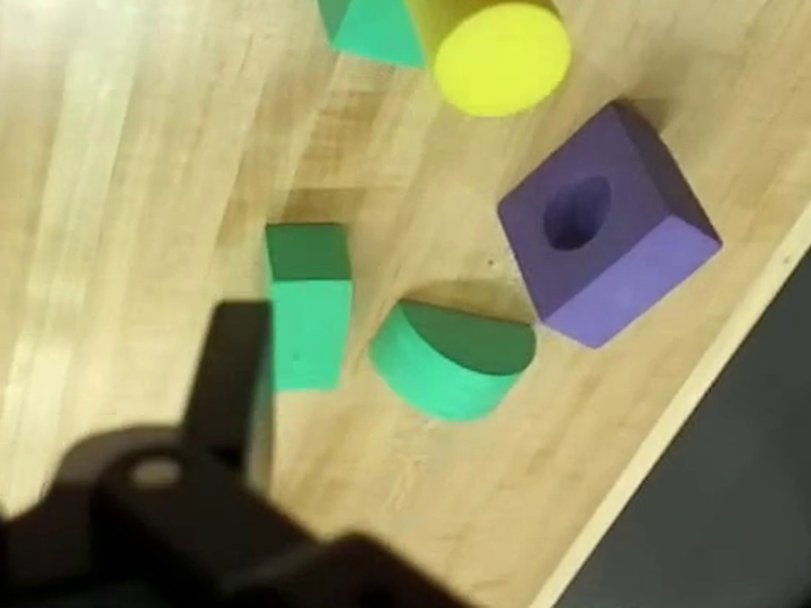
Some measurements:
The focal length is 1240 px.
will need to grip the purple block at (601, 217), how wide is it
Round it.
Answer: ~0.08 meters
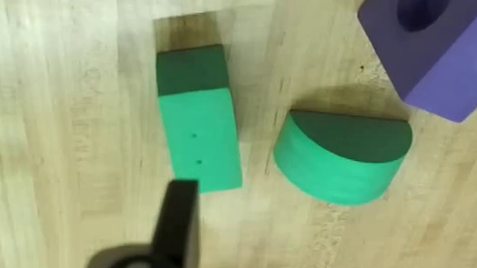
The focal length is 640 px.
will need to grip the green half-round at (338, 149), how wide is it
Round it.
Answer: ~0.07 meters
